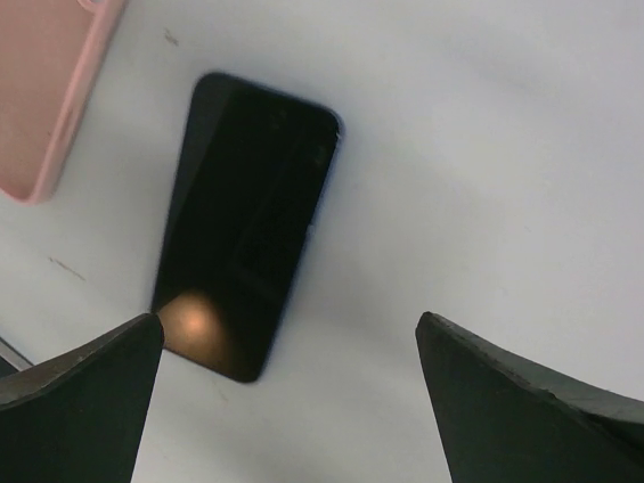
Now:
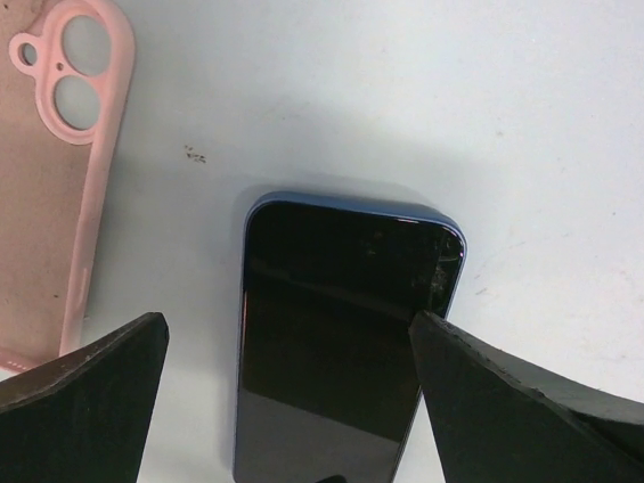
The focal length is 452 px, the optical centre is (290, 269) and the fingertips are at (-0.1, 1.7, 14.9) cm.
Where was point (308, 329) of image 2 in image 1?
[224, 186]
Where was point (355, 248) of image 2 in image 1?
[265, 121]
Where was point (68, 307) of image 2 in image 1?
[54, 138]
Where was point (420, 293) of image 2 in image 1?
[306, 167]
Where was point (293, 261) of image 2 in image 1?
[221, 123]
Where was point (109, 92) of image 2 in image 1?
out of view
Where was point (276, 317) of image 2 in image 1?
[202, 171]
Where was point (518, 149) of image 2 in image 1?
[393, 69]
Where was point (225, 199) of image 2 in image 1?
[185, 77]
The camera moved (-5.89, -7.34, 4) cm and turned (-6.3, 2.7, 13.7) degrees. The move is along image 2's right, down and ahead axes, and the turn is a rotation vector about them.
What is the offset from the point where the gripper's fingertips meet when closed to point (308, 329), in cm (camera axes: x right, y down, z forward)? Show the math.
Same point in image 1: (224, 186)
Lens distortion: small
With the camera's turn undone = (224, 186) rotated by (6.3, -2.7, -13.7) degrees = (176, 154)
Shift in y = 154 - 329 = -175 px
Pixels from centre = 154 - 269 = -115 px
Depth = (focal length · move down - pixels from centre · move ahead) / shift = (452 · (-7.34) - (-115) · 4) / (-175) = (-3317.68 - (-460)) / (-175) = -2857.68 / (-175) = 16.3 cm
Right of the camera = (x - centre x) · depth / focal length = (308 - 290) · 16.3 / 452 = 0.6 cm
Down from the camera = (y - centre y) · depth / focal length = (329 - 269) · 16.3 / 452 = 2.2 cm
From the fingertips = (right, down, depth) - fingertips = (0.6, 2.2, 16.3) - (-0.1, 1.7, 14.9) = (0.7, 0.5, 1.4) cm
Between the fingers? maybe
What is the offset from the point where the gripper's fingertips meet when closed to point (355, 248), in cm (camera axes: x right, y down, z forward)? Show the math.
Same point in image 1: (265, 121)
Lens distortion: small
With the camera's turn undone = (265, 121) rotated by (6.3, -2.7, -13.7) degrees = (200, 77)
Shift in y = 77 - 248 = -171 px
Pixels from centre = 77 - 269 = -192 px
Depth = (focal length · move down - pixels from centre · move ahead) / shift = (452 · (-7.34) - (-192) · 4) / (-171) = (-3317.68 - (-768)) / (-171) = -2549.68 / (-171) = 14.9 cm
Right of the camera = (x - centre x) · depth / focal length = (355 - 290) · 14.9 / 452 = 2.1 cm
Down from the camera = (y - centre y) · depth / focal length = (248 - 269) · 14.9 / 452 = -0.7 cm
From the fingertips = (right, down, depth) - fingertips = (2.1, -0.7, 14.9) - (-0.1, 1.7, 14.9) = (2.2, -2.4, 0.0) cm
Between the fingers? no
